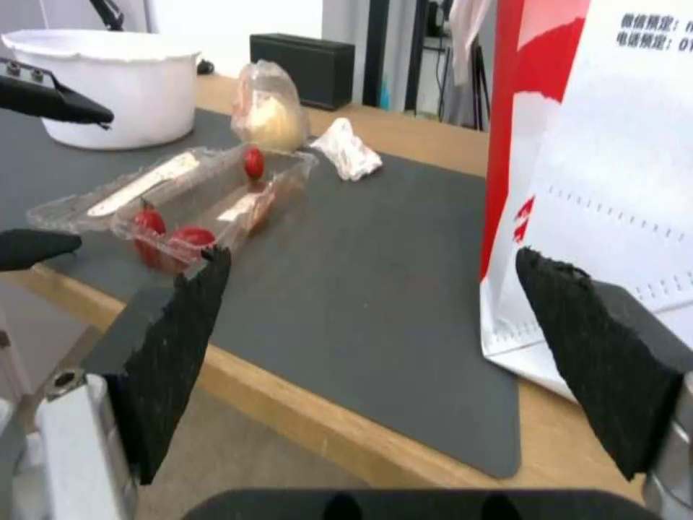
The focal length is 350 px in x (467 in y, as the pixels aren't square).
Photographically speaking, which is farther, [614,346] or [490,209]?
[490,209]

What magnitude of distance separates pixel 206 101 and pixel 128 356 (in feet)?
2.421

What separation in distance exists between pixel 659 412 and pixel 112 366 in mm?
115

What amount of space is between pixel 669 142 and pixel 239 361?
0.254 meters

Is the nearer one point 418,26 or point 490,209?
point 490,209

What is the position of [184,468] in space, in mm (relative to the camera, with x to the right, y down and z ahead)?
(-484, 470, 1029)

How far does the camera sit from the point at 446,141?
65.8 centimetres

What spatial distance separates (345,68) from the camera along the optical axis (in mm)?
773

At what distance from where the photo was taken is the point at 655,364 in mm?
75

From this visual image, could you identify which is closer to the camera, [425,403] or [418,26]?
[425,403]

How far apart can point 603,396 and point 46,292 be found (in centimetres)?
37.7

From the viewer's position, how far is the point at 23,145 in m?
0.445

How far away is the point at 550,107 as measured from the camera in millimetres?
197

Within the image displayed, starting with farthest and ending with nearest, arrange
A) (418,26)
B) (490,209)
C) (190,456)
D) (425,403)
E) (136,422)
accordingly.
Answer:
(418,26), (190,456), (490,209), (425,403), (136,422)

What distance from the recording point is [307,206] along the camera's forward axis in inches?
15.82

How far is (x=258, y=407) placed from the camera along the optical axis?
22.4 cm

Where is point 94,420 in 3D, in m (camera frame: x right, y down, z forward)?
(-0.044, 0.021, 0.060)

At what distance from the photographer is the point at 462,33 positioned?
290 mm

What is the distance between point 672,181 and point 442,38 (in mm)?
1914

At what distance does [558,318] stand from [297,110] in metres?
0.459

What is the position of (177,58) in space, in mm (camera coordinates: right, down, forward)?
(-226, -198, 464)

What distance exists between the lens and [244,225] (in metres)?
0.306

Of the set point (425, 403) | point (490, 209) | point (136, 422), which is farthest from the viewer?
point (490, 209)
